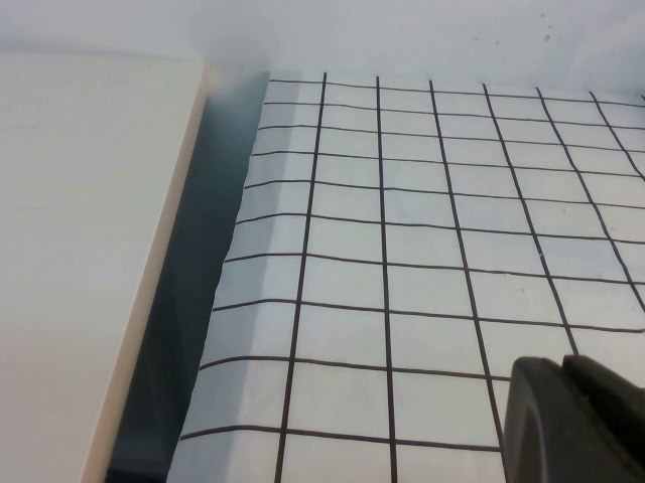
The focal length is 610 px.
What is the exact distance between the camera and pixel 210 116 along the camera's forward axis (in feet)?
2.07

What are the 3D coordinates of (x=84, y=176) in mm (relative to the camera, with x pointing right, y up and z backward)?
(-170, 50, -436)

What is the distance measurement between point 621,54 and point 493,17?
0.459 feet

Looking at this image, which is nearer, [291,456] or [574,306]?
[291,456]

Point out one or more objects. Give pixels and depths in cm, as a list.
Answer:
- cream panel (81,252): 37.7 cm

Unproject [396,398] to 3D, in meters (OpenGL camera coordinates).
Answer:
(0.039, -0.082, -0.331)

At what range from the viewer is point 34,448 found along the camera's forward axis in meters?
0.28

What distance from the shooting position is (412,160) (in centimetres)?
51.1

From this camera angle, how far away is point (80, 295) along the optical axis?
349 millimetres

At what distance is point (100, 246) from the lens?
1.254 feet

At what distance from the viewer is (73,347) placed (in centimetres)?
32.2

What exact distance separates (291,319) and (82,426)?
12.7 centimetres

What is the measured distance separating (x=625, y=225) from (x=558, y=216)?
5.0 centimetres

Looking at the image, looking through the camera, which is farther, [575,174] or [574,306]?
[575,174]

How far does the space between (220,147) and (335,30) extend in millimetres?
173

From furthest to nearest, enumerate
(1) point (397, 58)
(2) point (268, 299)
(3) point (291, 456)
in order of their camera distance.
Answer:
(1) point (397, 58), (2) point (268, 299), (3) point (291, 456)

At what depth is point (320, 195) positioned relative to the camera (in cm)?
46.0

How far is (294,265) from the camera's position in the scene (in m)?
0.40
